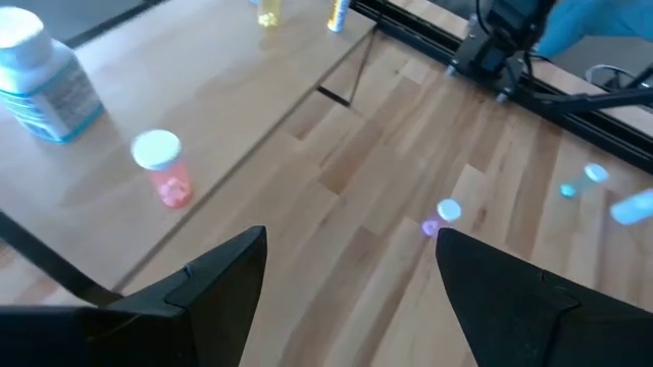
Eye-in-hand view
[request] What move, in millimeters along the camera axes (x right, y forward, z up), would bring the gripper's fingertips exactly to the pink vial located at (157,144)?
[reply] (-113, 88, 44)
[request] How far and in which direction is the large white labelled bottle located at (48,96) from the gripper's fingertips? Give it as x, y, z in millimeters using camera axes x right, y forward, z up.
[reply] (-200, 112, 80)
